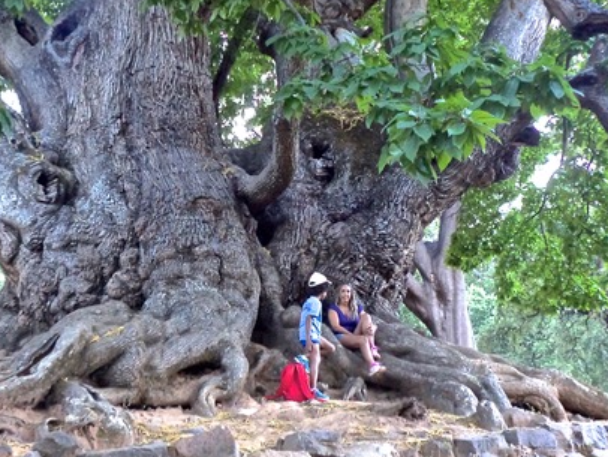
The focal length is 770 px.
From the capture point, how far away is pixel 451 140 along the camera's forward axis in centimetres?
354

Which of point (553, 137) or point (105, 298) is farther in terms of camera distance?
point (553, 137)

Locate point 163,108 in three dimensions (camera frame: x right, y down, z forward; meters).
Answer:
(-1.33, -1.14, 7.24)

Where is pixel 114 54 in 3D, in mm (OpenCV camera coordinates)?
(-1871, -1717, 7459)

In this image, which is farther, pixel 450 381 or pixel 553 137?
pixel 553 137

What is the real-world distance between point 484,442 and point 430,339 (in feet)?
7.65

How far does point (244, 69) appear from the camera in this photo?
34.5ft

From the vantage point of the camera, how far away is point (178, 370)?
17.8 feet

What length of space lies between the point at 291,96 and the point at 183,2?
1.94 metres

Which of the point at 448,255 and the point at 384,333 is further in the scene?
the point at 448,255

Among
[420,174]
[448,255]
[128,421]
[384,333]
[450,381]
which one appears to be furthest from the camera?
[448,255]

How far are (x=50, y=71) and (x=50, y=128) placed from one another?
2.37ft

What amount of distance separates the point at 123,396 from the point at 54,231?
1.91m

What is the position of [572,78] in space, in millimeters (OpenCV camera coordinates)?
(2501, -1401, 7338)

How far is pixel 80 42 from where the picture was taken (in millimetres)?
7783

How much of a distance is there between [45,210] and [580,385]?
466cm

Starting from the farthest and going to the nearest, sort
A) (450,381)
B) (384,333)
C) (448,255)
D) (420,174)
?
(448,255), (384,333), (450,381), (420,174)

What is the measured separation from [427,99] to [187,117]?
344 cm

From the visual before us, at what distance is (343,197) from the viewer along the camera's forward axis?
7.54 meters

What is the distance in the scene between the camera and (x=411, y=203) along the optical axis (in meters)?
7.45

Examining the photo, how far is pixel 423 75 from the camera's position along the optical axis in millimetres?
4614

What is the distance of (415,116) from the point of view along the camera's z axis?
11.9 ft

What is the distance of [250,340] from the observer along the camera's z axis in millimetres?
6385
